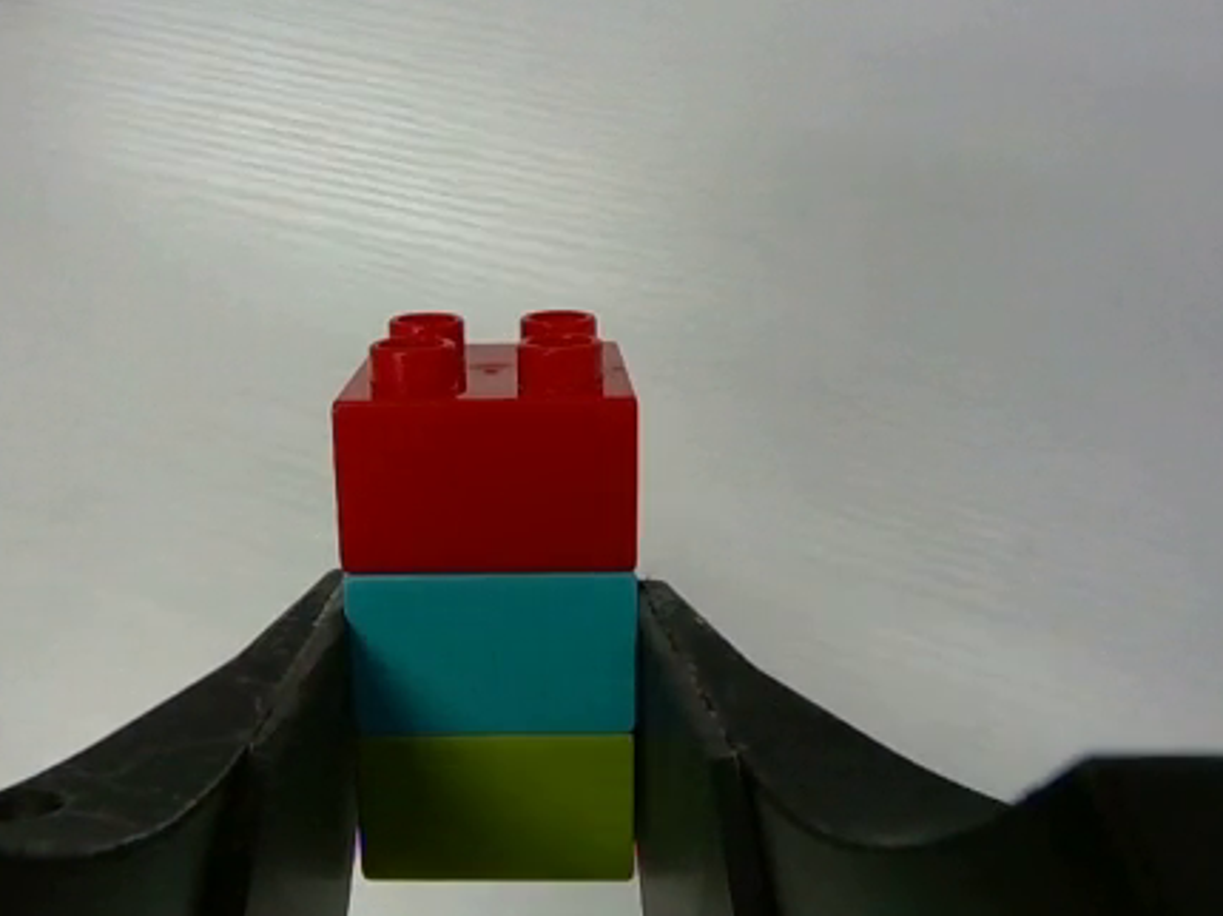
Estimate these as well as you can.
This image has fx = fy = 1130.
Treating the image as a 2D array with row 0 at the bottom, is the lime green brick at x=450, y=803 in a higher-numbered row than the teal lego at x=456, y=652?
A: yes
B: no
Answer: B
Reading the photo as a north-up map, which of the lime green brick at x=450, y=803 or the teal lego at x=456, y=652 would you reach first when walking in from its southern edge?
A: the lime green brick
B: the teal lego
Answer: A
